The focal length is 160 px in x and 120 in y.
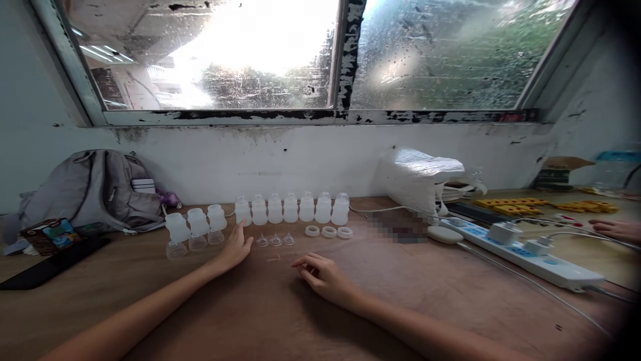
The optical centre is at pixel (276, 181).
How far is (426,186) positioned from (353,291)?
419mm

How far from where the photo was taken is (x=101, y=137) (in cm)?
56.9

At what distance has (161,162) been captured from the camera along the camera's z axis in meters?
0.626

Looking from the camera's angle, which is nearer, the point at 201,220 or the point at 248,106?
the point at 201,220

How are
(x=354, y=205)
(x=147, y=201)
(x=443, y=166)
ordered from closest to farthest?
(x=443, y=166)
(x=147, y=201)
(x=354, y=205)

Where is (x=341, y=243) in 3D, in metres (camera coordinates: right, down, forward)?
(0.177, 0.226, 0.432)

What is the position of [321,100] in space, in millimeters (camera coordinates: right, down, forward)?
(172, -412, 611)

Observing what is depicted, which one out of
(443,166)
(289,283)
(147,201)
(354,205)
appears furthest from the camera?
(354,205)

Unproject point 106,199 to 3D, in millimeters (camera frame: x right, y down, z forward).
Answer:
(-576, 82, 537)

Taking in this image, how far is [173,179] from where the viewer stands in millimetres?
661

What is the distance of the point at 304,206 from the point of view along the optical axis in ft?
1.750

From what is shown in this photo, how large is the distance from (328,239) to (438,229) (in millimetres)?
312

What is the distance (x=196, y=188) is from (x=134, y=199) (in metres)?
0.206

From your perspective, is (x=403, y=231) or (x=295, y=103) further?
(x=295, y=103)

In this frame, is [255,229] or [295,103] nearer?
[255,229]

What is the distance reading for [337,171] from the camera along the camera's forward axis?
2.272 ft

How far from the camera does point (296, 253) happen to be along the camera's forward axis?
39.9cm

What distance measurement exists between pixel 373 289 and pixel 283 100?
75.9cm

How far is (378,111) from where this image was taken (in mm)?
683

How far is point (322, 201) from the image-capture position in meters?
0.508

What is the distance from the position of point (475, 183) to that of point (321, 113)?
811 millimetres

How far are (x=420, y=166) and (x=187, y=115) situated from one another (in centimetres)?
82.6

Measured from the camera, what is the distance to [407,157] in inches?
22.95
